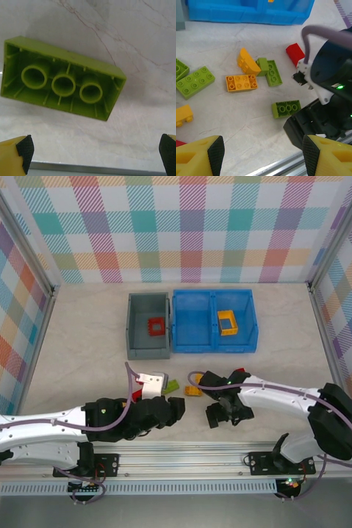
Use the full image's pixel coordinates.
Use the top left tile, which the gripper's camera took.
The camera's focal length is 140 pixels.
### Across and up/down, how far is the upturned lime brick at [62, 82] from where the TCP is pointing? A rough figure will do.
0.02 metres to the left, 0.04 metres up

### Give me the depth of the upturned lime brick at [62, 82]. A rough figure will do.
approximately 0.09 metres

